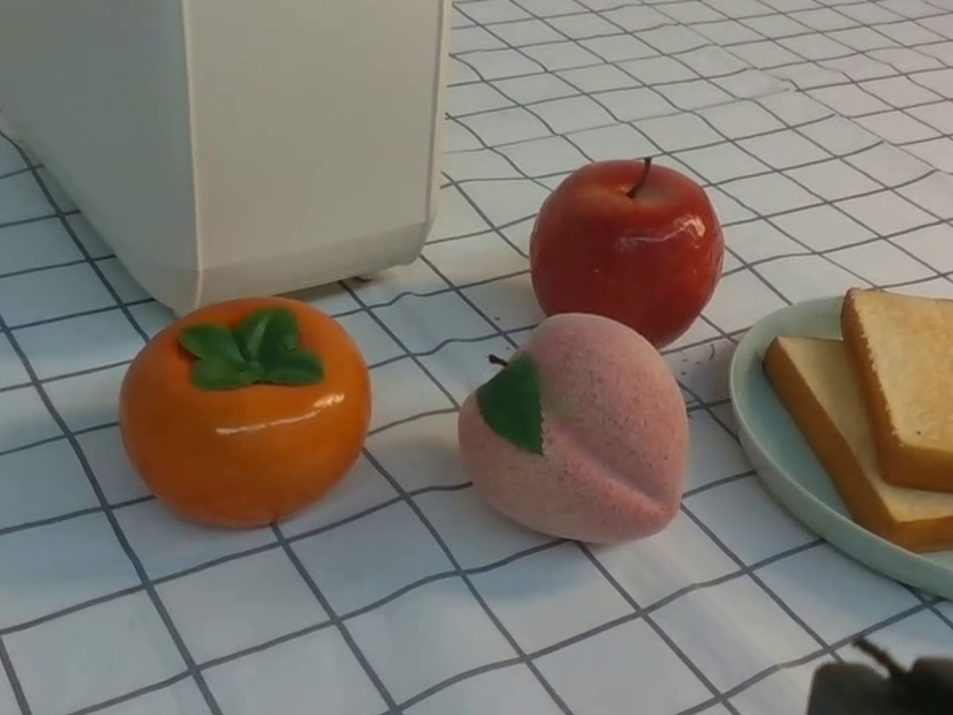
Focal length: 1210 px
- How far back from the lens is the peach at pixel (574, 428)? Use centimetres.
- 39.6cm
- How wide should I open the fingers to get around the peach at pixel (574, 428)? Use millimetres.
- 76mm
